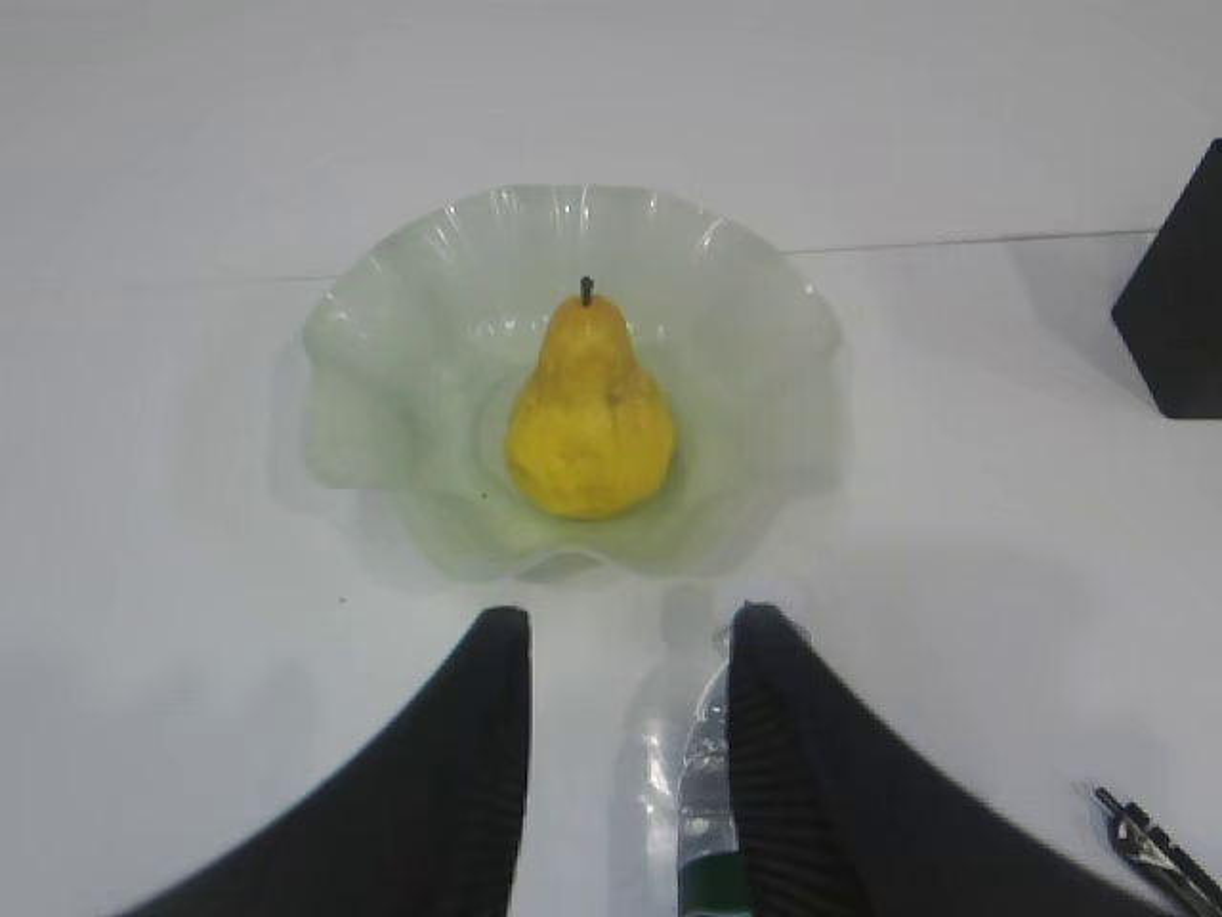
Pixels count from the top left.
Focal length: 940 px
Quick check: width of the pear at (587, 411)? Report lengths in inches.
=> Somewhere near 2.5 in.
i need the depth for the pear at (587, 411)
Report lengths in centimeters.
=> 34.5 cm.
